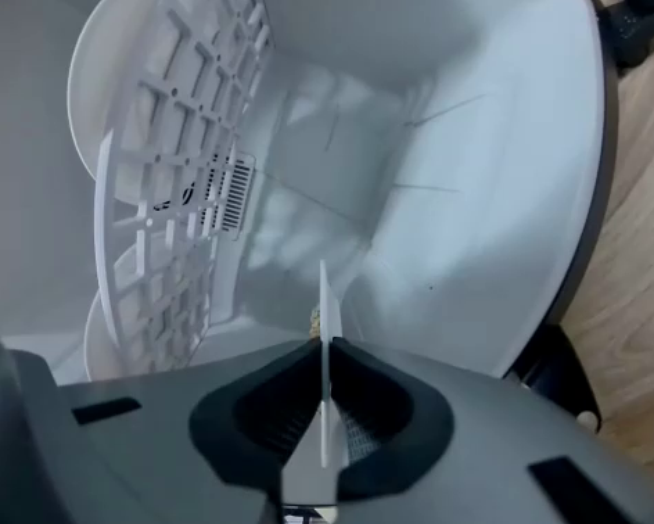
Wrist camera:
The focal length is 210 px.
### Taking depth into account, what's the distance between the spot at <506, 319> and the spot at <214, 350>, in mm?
290

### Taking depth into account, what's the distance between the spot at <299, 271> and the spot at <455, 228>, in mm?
195

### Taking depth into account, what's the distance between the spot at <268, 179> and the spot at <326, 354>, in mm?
197

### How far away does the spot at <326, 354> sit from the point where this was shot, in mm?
106

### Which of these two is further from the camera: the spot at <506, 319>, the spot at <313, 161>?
spot at <313, 161>

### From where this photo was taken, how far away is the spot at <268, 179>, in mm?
224

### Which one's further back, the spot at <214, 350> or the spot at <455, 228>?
spot at <214, 350>

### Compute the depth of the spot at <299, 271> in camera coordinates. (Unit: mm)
266

